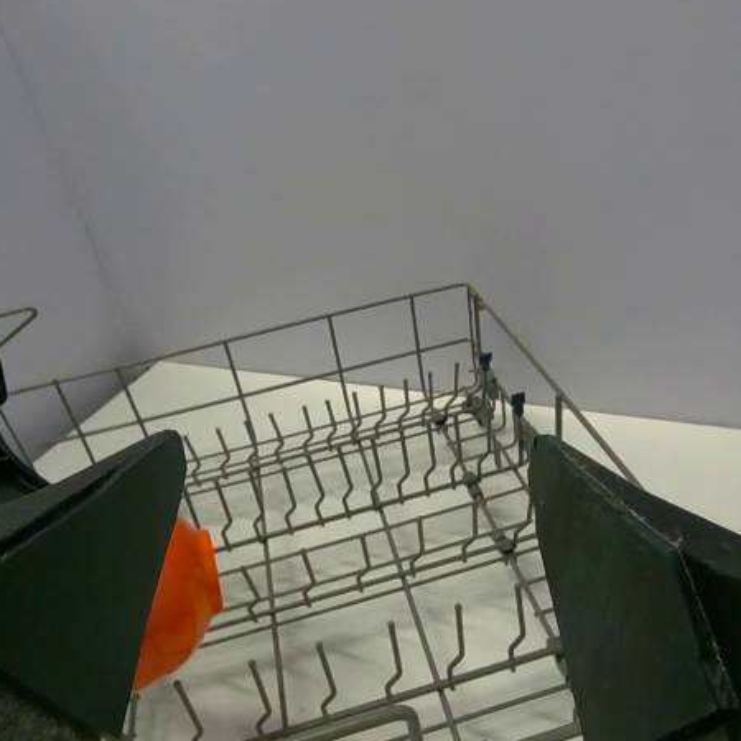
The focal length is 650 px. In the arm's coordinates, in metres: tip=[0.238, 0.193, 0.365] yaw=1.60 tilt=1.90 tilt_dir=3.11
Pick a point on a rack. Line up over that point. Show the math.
Rack: at (392, 562)
Going straight down, the gripper lands: below the image
Gap right in the image ~ -0.046 m
Gap up in the image ~ 0.277 m
Image right, in the arm's axes = (cos(yaw), sin(yaw)) = (cos(1.60), sin(1.60)) = (-0.029, 1.000)
Image up, in the arm's axes = (-sin(yaw), cos(yaw)) = (-1.000, -0.029)
Move = gap right * image right + gap up * image up = -0.046 * (-0.029, 1.000) + 0.277 * (-1.000, -0.029) = (-0.276, -0.054) m
Target = tip + move = (0.238, 0.193) + (-0.276, -0.054) = (-0.038, 0.139) m
Distance to move = sqrt((-0.276)**2 + (-0.054)**2) = 0.281 m
Lined up before moving (within 0.02 m)? 0.281 >= 0.02, so no
